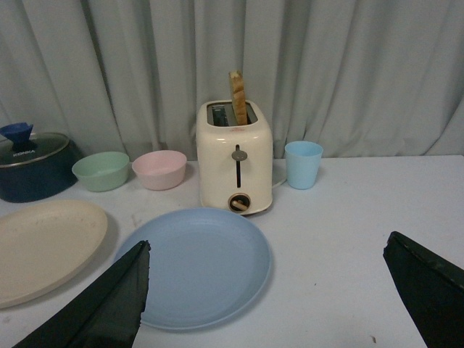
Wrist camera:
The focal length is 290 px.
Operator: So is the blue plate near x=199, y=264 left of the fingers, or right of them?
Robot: left
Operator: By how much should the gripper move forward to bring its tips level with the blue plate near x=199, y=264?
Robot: 230 millimeters
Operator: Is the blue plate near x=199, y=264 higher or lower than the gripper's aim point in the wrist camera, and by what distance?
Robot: down by 258 millimeters
